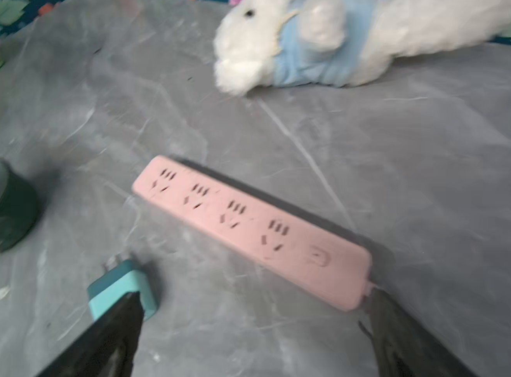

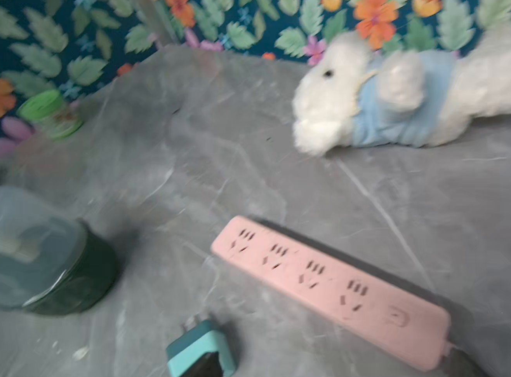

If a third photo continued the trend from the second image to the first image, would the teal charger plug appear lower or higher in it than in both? higher
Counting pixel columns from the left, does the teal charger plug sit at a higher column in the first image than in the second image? no
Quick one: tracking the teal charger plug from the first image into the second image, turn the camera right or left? right
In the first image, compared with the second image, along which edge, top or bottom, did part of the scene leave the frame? top
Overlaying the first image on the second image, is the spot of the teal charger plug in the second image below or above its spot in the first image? below
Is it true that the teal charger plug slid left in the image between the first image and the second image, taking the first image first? no
